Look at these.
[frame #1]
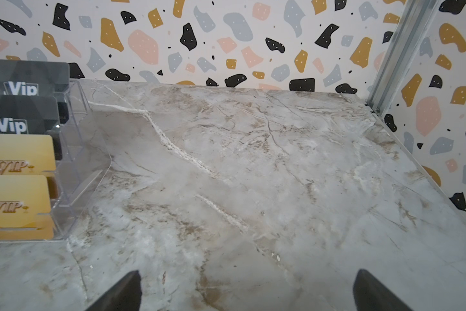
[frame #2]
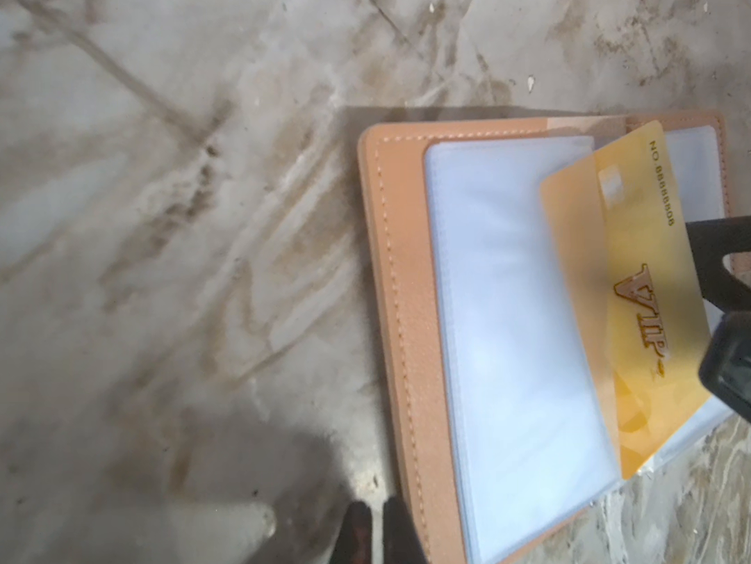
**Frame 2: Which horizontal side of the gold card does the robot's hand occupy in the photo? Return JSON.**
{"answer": "left"}

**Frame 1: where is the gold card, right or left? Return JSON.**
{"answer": "left"}

